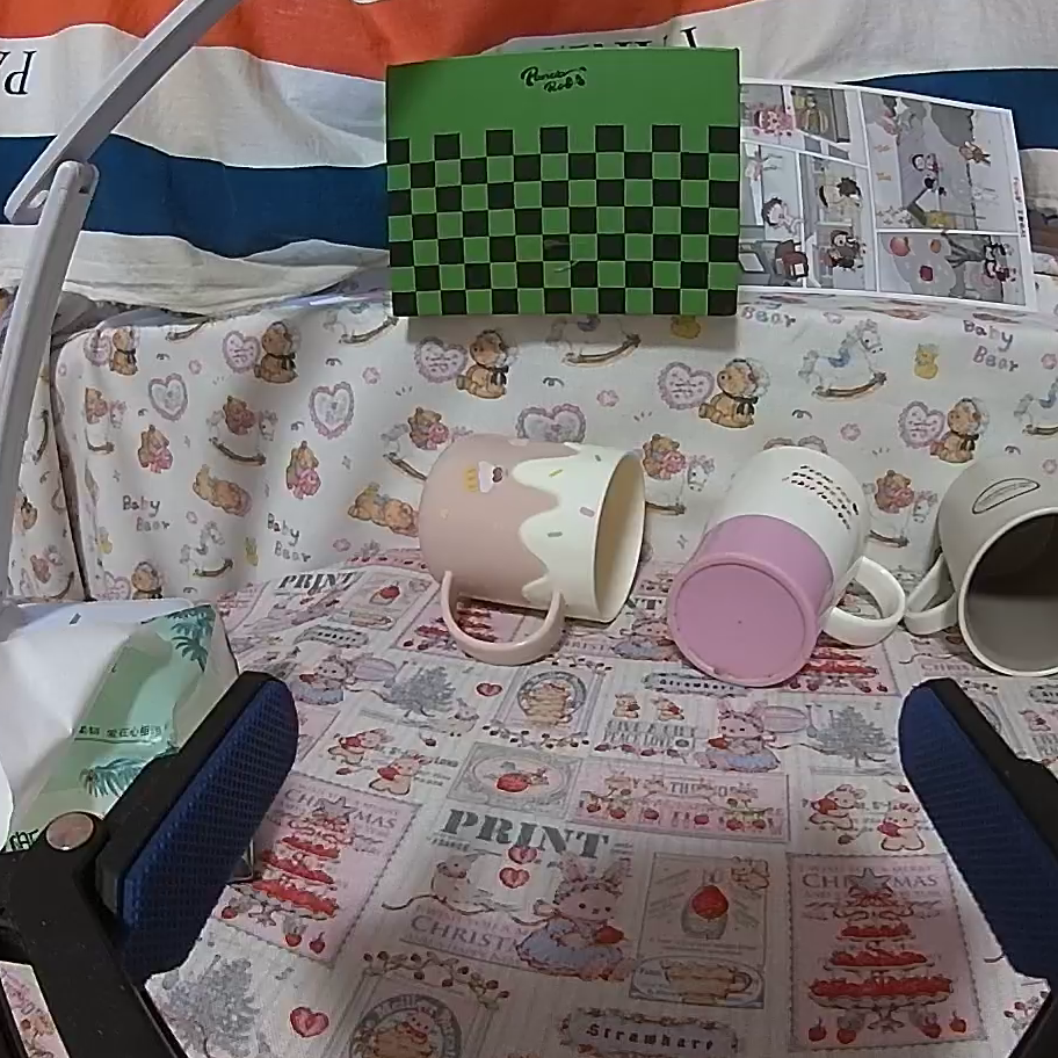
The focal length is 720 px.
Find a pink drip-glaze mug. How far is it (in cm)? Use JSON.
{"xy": [522, 522], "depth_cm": 31.0}
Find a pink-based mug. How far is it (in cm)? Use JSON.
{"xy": [754, 601], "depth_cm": 27.0}
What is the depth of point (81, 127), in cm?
20.6
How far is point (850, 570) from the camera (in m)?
0.321
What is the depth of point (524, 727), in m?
0.263
